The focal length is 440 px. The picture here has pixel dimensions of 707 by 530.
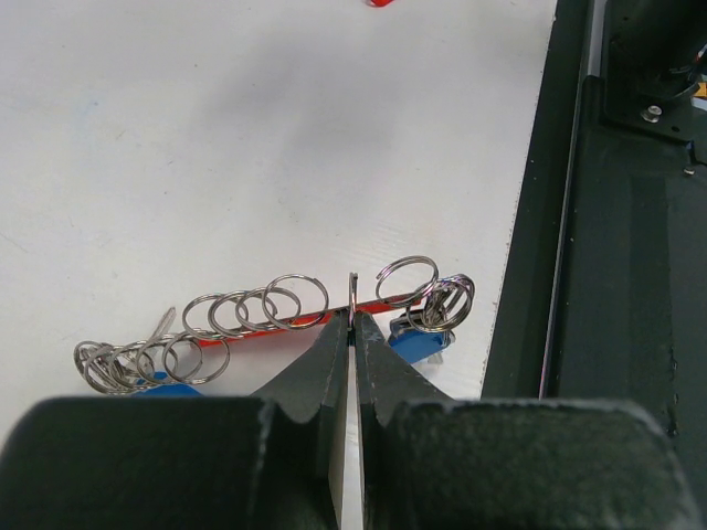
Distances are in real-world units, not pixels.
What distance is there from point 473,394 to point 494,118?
21.1cm

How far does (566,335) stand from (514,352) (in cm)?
3.2

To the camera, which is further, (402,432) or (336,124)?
(336,124)

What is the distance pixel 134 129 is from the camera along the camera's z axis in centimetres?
29.1

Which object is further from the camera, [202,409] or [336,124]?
[336,124]

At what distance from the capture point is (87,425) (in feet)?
0.107

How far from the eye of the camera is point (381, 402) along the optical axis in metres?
0.075

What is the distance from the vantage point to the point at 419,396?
0.254 ft

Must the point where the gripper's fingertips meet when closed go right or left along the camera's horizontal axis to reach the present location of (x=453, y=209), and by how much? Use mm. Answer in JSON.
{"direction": "right", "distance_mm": 64}

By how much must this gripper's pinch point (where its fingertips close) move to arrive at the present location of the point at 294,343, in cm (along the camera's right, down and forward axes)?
(-3.1, 2.1, 7.9)

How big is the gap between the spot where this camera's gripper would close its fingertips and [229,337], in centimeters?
9.6

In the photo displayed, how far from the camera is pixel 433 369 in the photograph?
0.228 m

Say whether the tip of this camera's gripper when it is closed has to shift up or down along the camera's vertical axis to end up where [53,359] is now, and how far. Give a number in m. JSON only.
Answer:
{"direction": "down", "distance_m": 0.026}

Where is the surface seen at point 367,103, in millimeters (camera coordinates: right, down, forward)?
(8, -126, 322)

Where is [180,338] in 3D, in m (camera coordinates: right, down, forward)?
(-0.088, 0.033, 0.216)

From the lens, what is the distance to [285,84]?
325 millimetres

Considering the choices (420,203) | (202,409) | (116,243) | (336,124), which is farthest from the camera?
(336,124)

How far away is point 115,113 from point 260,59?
114mm

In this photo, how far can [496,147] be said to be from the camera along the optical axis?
31.2 centimetres

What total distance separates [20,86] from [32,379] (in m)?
0.219

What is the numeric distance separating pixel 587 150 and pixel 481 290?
153 millimetres

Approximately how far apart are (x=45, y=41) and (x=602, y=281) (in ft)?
1.414

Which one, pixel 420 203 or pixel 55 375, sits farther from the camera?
pixel 420 203

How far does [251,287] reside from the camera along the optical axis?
0.241 meters

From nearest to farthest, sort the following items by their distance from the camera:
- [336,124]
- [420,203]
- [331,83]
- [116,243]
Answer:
[116,243] → [420,203] → [336,124] → [331,83]

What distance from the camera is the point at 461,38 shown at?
0.374 m

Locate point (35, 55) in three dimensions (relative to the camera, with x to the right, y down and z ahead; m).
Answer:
(-0.237, -0.160, 0.317)
